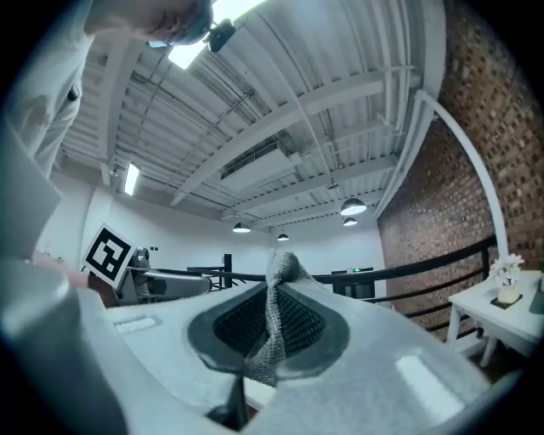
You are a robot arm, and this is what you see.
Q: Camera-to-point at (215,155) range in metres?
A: 2.01
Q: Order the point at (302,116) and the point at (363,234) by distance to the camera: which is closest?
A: point at (302,116)
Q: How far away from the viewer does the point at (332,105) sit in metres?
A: 1.09
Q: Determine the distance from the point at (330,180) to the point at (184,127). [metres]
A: 2.97
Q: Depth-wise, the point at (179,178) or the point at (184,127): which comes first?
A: point at (184,127)
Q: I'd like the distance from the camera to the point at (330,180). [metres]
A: 2.75
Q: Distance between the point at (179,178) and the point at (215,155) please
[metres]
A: 1.37
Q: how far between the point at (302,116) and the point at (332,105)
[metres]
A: 0.38
